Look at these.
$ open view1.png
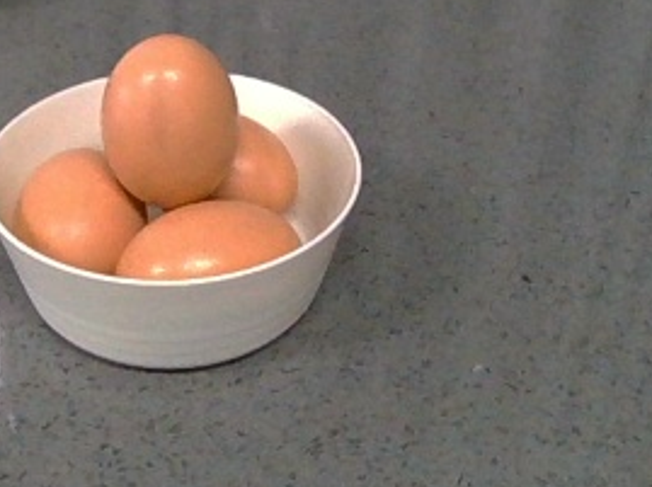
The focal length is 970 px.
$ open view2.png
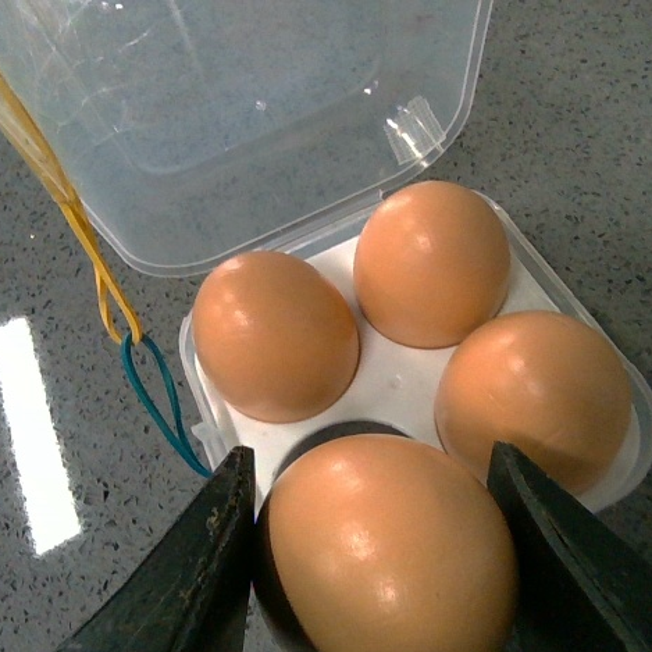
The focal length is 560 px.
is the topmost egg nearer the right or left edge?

right

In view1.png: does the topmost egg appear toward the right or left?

left

